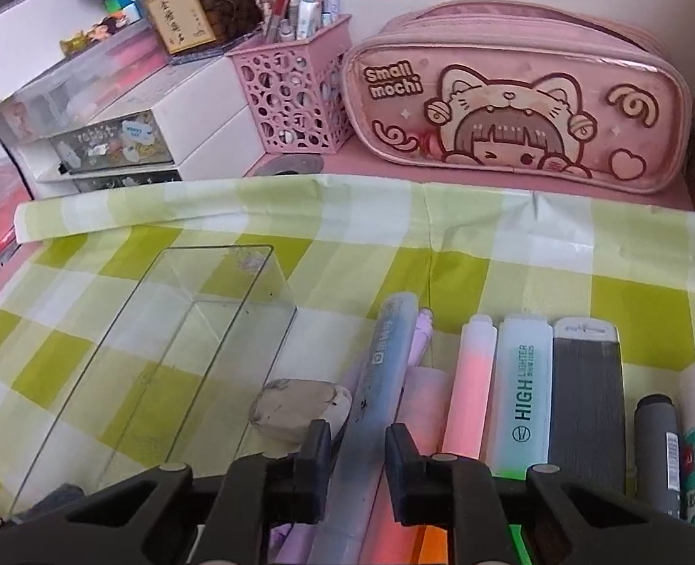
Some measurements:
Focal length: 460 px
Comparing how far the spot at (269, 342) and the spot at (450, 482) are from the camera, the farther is the spot at (269, 342).
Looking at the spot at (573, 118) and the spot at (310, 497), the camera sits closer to the spot at (310, 497).
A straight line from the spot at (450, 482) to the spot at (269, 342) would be 0.160 m long.
